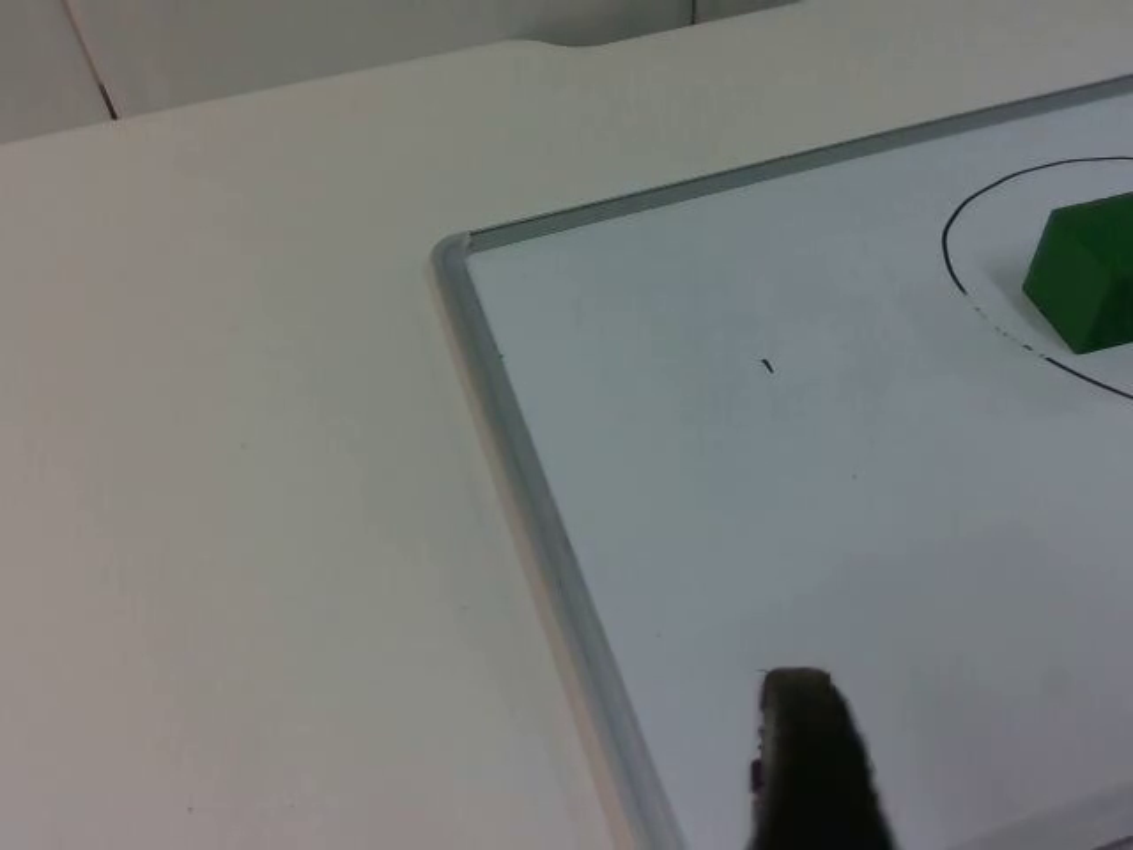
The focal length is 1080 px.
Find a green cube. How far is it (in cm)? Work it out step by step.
Pixel: (1080, 278)
Edges: (1078, 206), (1078, 353)
Span in the image = 353 - 206 = 147 px
True span ≈ 6.7 cm
Depth = focal length * true span / span in the image = 1080 * 6.7 / 147 = 49.2 cm
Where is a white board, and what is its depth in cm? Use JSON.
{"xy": [820, 455], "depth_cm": 48.2}
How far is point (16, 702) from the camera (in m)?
0.424
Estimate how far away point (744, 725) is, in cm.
39.5
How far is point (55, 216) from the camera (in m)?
0.631
